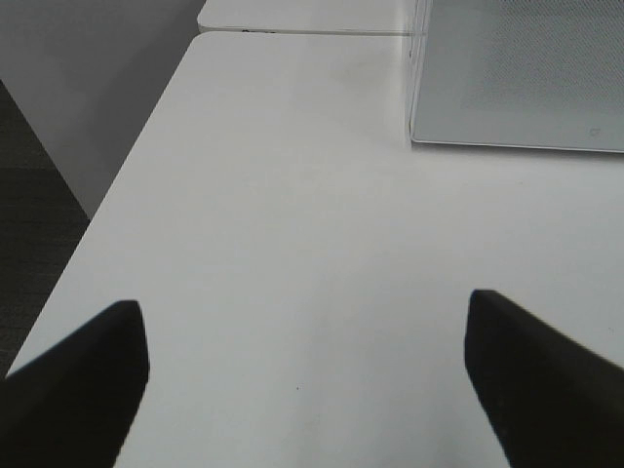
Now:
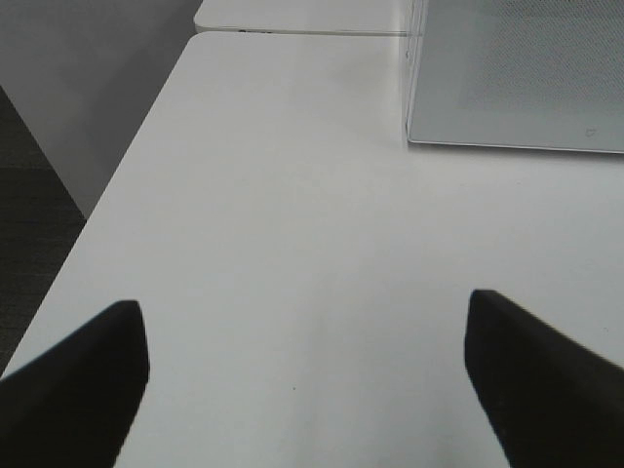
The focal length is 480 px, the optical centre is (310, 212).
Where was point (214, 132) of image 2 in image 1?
[216, 132]
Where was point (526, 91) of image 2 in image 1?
[530, 90]
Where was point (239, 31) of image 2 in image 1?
[242, 31]
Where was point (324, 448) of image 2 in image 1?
[325, 448]
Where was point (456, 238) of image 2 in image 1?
[459, 238]
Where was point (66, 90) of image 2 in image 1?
[70, 90]
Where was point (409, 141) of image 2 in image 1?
[413, 141]
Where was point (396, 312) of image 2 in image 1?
[398, 312]
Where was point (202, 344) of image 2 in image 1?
[203, 344]
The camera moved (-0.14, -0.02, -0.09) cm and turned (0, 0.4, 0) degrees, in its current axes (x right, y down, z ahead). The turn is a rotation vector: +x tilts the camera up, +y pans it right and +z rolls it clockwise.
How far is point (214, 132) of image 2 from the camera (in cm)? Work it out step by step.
In image 1: (216, 132)
Lens distortion: small
Without the rotation = (216, 132) rotated by (0, -0.4, 0) degrees = (213, 132)
Parallax in x = 213 - 214 = -1 px, too small to triangulate
Depth by eye ≈ 55.1 cm
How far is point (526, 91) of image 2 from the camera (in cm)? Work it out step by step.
In image 1: (530, 90)
Lens distortion: small
Without the rotation = (530, 90) rotated by (0, -0.4, 0) degrees = (526, 90)
Parallax in y = 90 - 91 = -1 px, too small to triangulate
Depth by eye ≈ 43.8 cm
